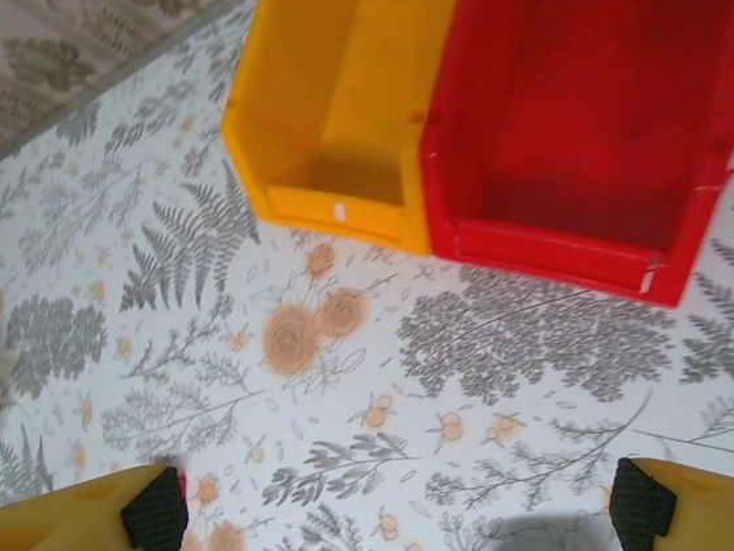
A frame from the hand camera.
camera-to-red bin @ (585, 106) distance - 279 mm.
distance between the point at (575, 348) and the red bin @ (585, 106) - 133 mm.
closer to camera (the point at (65, 378) vs the point at (526, 128)) - The point at (526, 128).
camera depth of the point at (88, 467) - 402 mm.
Euclidean distance the point at (461, 491) to the point at (88, 467) - 297 mm.
